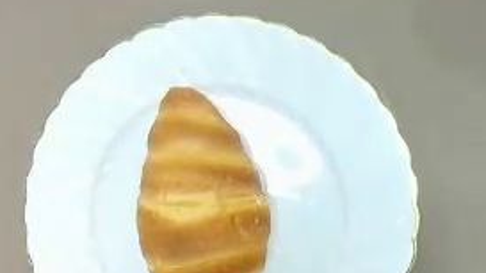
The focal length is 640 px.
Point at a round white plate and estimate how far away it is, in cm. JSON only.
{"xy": [323, 140], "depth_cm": 35.2}
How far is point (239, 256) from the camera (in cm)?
32.4
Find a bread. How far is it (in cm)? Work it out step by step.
Location: (203, 206)
Endpoints: (137, 224), (269, 224)
Span in the image = 269 - 137 = 132 px
Physical span ≈ 6.9 cm
Distance = focal length * physical span / span in the image = 640 * 6.9 / 132 = 33.5 cm
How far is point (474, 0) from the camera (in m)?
0.36
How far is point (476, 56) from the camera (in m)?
0.36
